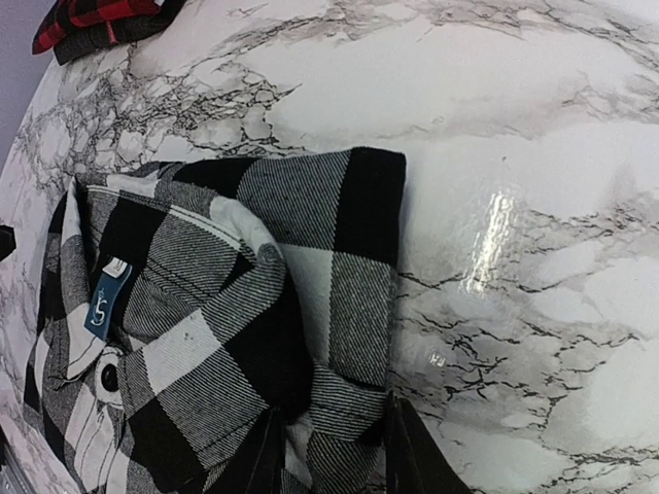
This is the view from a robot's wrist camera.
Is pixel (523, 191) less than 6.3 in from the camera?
Yes
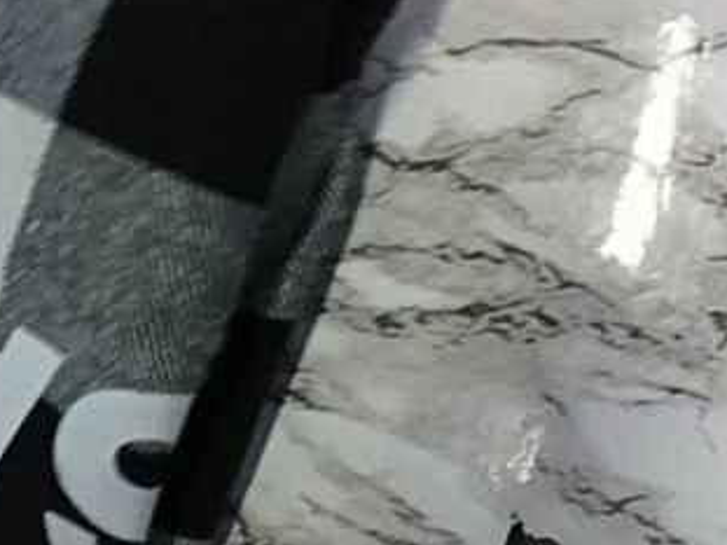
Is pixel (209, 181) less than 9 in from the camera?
Yes
